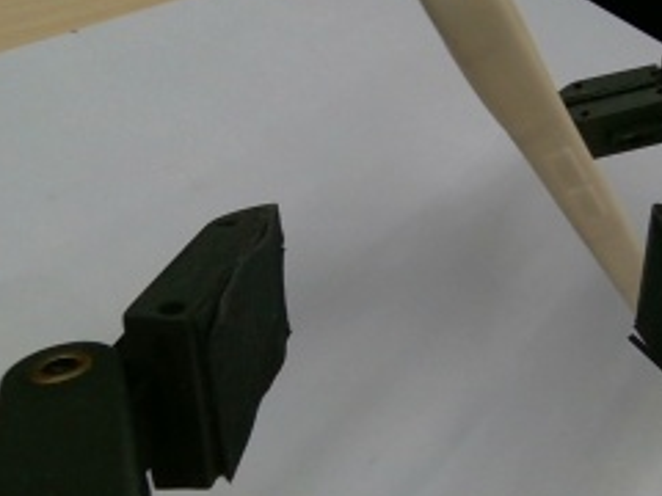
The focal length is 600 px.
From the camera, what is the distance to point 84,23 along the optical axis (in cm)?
41.9

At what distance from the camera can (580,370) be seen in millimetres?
270

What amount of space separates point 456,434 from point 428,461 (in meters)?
0.017

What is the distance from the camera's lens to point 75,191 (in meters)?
0.302

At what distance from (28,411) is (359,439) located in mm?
186

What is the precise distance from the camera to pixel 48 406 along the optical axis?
0.068 meters

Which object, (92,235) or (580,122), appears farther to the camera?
(92,235)

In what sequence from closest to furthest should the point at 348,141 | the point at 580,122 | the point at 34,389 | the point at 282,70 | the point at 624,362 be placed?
the point at 34,389 → the point at 580,122 → the point at 624,362 → the point at 348,141 → the point at 282,70

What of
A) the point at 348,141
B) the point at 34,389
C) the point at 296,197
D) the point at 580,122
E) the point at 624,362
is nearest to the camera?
the point at 34,389

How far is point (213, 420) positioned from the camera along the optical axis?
0.078 m

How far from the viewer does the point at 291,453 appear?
0.233 metres

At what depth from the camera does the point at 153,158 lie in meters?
0.322

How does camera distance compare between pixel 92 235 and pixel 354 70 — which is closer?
pixel 92 235

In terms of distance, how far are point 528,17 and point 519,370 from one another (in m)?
0.340

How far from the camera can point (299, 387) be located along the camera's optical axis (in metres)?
0.250

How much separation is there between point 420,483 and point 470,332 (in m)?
0.077

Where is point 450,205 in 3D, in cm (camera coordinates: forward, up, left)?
(32.8, 2.4, -6.7)

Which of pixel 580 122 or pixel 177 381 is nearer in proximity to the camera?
pixel 177 381

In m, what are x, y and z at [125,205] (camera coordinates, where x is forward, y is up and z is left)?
(0.300, 0.020, 0.094)

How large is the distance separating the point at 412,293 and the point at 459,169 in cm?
9.9

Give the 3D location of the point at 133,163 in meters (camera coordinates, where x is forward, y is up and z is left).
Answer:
(0.318, 0.042, 0.096)

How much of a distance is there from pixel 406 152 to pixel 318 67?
8.9 centimetres

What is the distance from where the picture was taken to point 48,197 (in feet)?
0.976
